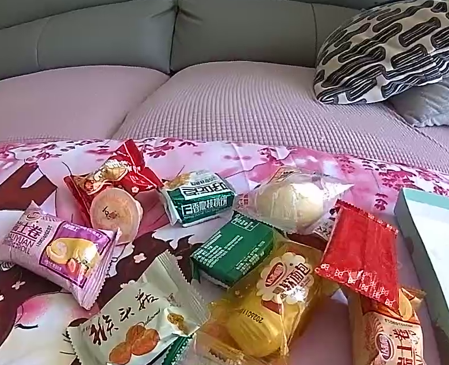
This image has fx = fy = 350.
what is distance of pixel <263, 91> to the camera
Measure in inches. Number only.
25.1
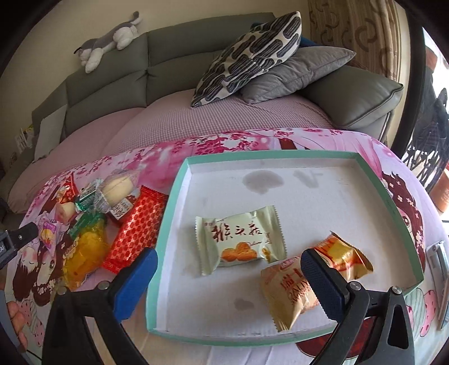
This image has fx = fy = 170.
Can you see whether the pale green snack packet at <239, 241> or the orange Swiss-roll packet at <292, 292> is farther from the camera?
pale green snack packet
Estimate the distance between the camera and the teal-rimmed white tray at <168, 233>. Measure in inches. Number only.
7.1
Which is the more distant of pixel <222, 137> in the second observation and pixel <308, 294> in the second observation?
pixel <222, 137> in the second observation
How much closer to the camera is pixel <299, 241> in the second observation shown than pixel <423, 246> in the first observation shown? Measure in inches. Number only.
3.4
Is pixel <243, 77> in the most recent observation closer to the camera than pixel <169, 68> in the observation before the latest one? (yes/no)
yes
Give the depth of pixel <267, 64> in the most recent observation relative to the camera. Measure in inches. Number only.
13.8
